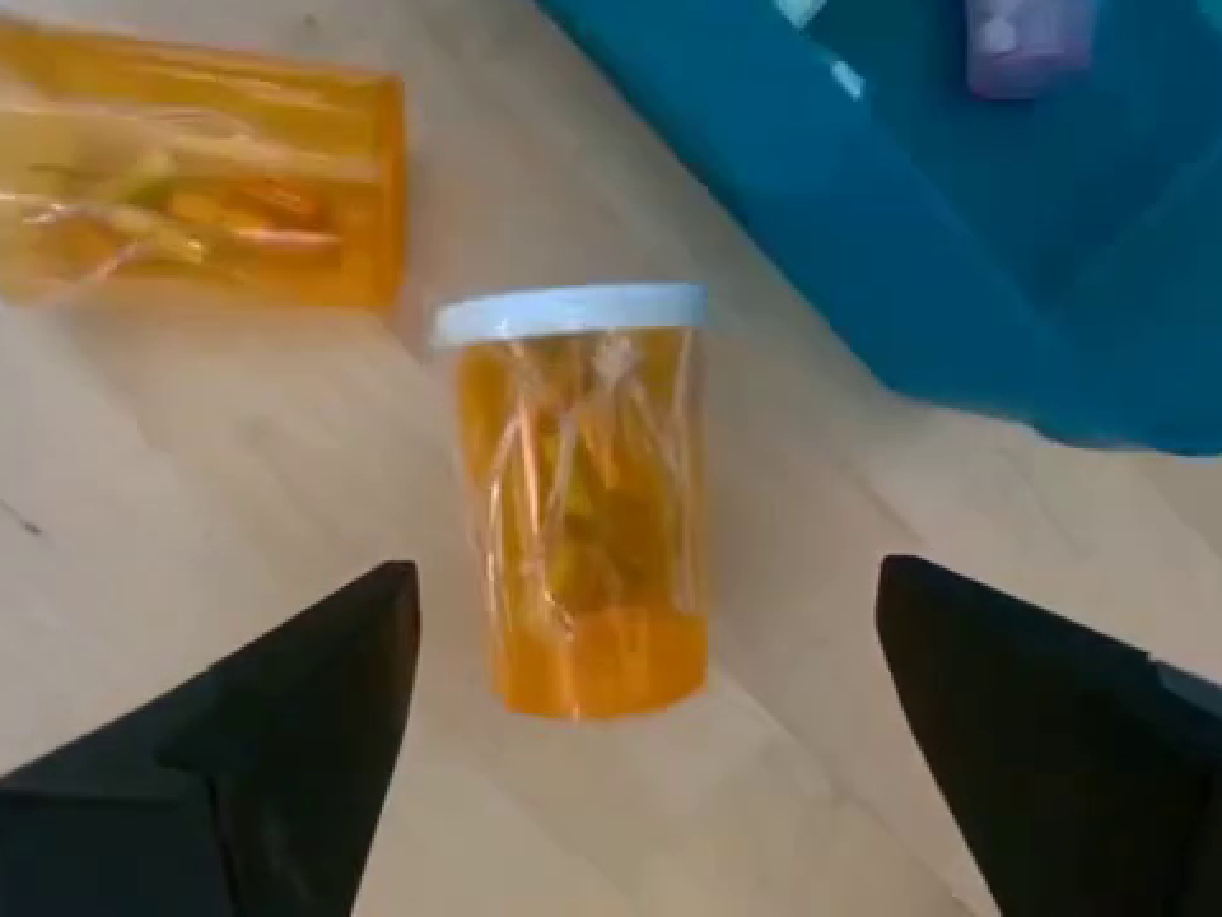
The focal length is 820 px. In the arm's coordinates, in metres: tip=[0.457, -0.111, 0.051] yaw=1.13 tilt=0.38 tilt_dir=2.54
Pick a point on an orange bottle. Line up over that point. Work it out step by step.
Orange bottle: at (584, 497)
Spot straight below the gripper: (651, 576)
Error right in the image ≈ -0.010 m
Error up in the image ≈ 0.012 m
Image right, in the arm's axes = (cos(yaw), sin(yaw)) = (cos(1.13), sin(1.13)) = (0.427, 0.904)
Image up, in the arm's axes = (-sin(yaw), cos(yaw)) = (-0.904, 0.427)
Move = error right × image right + error up × image up = -0.010 × (0.427, 0.904) + 0.012 × (-0.904, 0.427) = (-0.015, -0.004) m
New position = tip + move = (0.457, -0.111) + (-0.015, -0.004) = (0.442, -0.115) m
Distance to move = √((-0.015)² + (-0.004)²) = 0.016 m
Lined up before moving (within 0.02 m)? 0.016 < 0.02, so yes
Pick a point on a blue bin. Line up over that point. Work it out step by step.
Blue bin: at (1095, 230)
Spot straight below the gripper: (651, 576)
Error right in the image ≈ 0.100 m
Error up in the image ≈ 0.066 m
Image right, in the arm's axes = (cos(yaw), sin(yaw)) = (cos(1.13), sin(1.13)) = (0.427, 0.904)
Image up, in the arm's axes = (-sin(yaw), cos(yaw)) = (-0.904, 0.427)
Move = error right × image right + error up × image up = 0.100 × (0.427, 0.904) + 0.066 × (-0.904, 0.427) = (-0.017, 0.119) m
New position = tip + move = (0.457, -0.111) + (-0.017, 0.119) = (0.440, 0.008) m
Distance to move = √((-0.017)² + 0.119²) = 0.120 m
Lined up before moving (within 0.02 m)? 0.120 ≥ 0.02, so no
